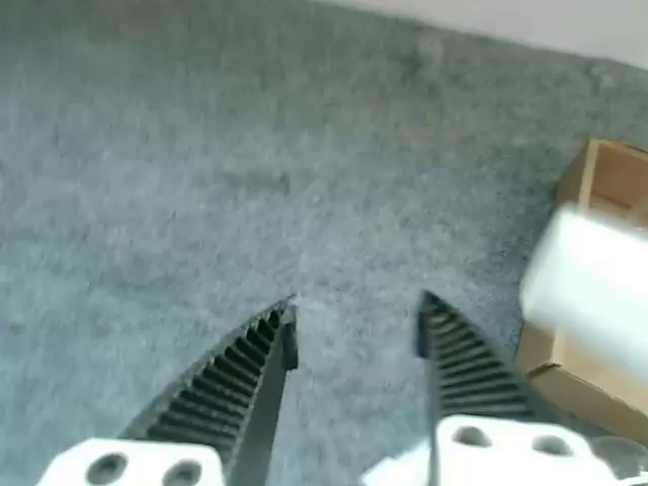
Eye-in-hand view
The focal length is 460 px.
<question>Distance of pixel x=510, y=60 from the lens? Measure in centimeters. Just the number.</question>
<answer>36.5</answer>
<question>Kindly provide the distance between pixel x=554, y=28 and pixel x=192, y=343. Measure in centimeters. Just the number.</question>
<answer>35.6</answer>
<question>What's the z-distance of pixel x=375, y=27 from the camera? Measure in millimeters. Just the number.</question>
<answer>373</answer>
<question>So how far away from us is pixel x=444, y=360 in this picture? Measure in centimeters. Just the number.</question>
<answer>10.2</answer>
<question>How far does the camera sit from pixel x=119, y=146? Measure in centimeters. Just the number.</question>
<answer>29.1</answer>
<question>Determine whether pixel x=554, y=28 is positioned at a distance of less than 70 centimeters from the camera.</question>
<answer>yes</answer>
